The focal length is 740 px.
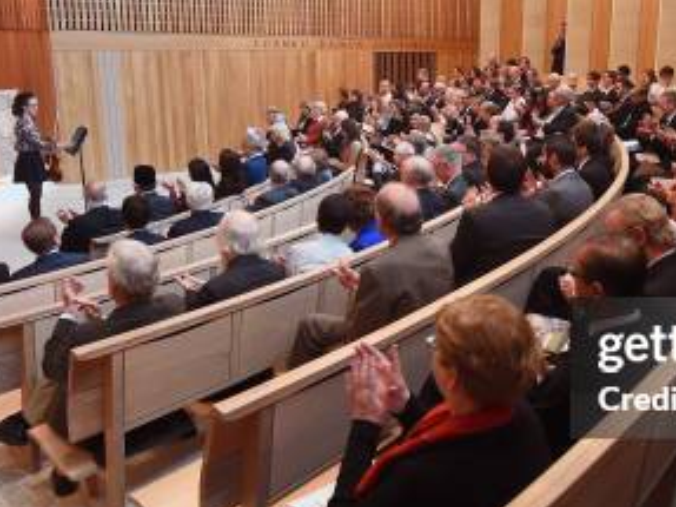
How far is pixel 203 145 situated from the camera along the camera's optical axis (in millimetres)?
13346

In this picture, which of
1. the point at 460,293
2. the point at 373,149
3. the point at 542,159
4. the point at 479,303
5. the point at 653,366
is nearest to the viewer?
the point at 479,303

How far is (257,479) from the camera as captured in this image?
7.08 feet

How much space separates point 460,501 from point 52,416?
2127 mm

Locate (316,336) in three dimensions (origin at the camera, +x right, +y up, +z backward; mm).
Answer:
(-75, -347, -3232)

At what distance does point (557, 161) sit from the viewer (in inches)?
184

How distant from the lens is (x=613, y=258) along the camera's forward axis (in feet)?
6.85

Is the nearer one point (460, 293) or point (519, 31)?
point (460, 293)

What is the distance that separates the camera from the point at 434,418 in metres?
1.67

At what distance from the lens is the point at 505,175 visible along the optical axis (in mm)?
3570

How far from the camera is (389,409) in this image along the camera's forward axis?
72.1 inches

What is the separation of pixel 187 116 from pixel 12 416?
33.5 ft

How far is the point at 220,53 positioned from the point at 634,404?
12.4 metres

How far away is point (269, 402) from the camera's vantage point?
2.06m

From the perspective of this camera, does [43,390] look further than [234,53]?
No

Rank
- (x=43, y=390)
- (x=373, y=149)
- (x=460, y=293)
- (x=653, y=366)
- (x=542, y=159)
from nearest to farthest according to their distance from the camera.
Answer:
(x=653, y=366), (x=460, y=293), (x=43, y=390), (x=542, y=159), (x=373, y=149)

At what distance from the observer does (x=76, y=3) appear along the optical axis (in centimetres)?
1163

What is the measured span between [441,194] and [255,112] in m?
9.24

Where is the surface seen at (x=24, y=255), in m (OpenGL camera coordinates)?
(-3.11, 0.00, -8.04)

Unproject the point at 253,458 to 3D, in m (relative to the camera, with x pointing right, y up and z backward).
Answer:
(-0.22, -0.56, -2.13)

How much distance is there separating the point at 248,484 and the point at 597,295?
1.14 metres

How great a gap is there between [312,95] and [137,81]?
3343 millimetres

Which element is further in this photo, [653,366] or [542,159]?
[542,159]
